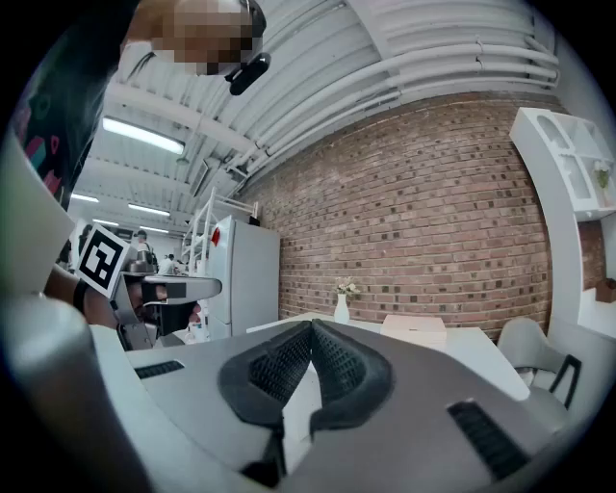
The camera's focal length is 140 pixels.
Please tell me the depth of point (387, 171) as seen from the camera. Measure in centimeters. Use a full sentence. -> Relative to the camera, point (387, 171) sits at a depth of 100.7 centimeters.
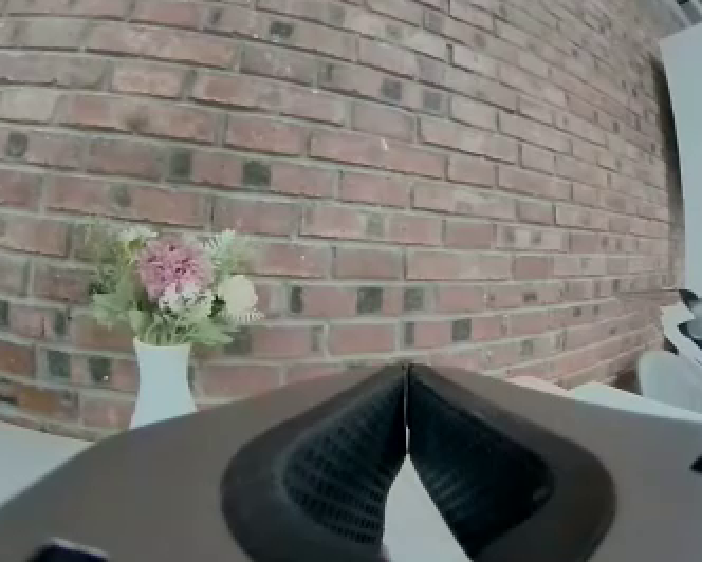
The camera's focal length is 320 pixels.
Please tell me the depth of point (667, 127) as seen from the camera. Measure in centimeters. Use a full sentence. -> Relative to the camera, point (667, 127) sits at a depth of 82.9 centimeters.
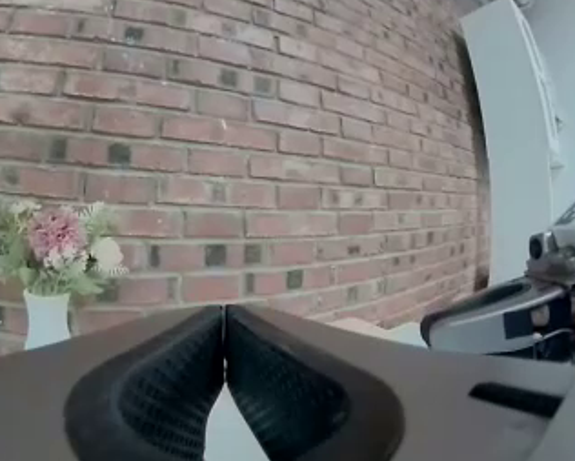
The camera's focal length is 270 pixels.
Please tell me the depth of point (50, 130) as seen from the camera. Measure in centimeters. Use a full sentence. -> Relative to the camera, point (50, 130) sits at a depth of 32.7 centimeters.
